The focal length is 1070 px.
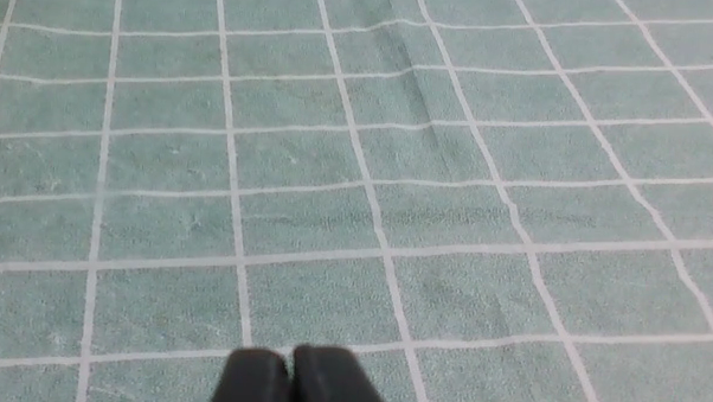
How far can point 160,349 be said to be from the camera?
12.37 inches

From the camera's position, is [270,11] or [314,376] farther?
[270,11]

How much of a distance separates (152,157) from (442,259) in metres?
0.114

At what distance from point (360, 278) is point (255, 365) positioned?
0.777 feet

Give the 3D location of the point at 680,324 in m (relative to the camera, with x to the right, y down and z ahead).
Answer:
(0.098, 0.037, 0.341)

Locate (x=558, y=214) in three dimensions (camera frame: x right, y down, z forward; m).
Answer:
(0.069, 0.004, 0.381)

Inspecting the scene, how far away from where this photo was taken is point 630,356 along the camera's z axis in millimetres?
328

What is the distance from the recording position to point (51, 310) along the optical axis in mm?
323

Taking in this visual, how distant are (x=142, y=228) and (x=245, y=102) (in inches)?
3.46

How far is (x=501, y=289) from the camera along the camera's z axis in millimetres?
347

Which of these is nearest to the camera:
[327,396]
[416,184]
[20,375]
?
[327,396]

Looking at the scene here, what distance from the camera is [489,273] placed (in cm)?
35.3

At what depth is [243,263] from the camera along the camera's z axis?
0.347 metres

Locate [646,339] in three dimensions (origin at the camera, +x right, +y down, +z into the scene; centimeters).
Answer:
(8.6, 4.1, 33.4)

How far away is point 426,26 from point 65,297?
0.226 metres

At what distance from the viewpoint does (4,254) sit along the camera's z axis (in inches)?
13.50

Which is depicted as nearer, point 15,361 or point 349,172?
point 15,361

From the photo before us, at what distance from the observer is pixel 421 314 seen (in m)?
0.335

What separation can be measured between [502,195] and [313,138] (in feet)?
0.244

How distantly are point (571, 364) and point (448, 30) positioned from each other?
0.205 meters

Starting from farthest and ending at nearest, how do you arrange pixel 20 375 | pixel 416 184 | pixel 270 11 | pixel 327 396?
pixel 270 11, pixel 416 184, pixel 20 375, pixel 327 396

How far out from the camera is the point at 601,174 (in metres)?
0.402

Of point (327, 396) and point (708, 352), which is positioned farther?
point (708, 352)
